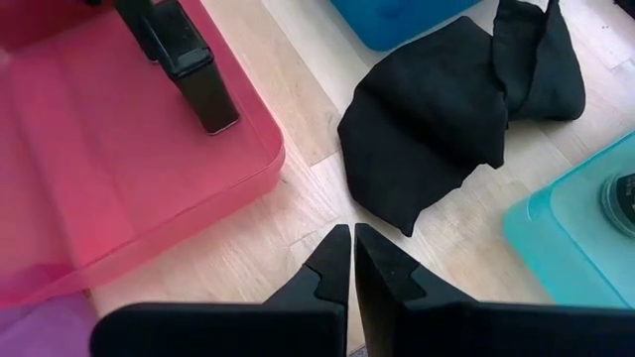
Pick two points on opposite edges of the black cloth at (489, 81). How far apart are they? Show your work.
Actual size ≈ 20.1 cm
Opposite edges: (347, 182), (566, 27)
Size in pixels = √((566 − 347)² + (182 − 27)²) = 268 px
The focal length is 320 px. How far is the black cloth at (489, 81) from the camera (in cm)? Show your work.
Distance = focal length × actual size ÷ size in pixels = 320 × 20.1 ÷ 268 = 24.0 cm
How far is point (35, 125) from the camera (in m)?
0.270
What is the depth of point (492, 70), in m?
0.232
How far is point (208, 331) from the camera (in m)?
0.035
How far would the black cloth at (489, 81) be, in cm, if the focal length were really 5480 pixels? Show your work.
Distance = focal length × actual size ÷ size in pixels = 5480 × 20.1 ÷ 268 = 411.0 cm
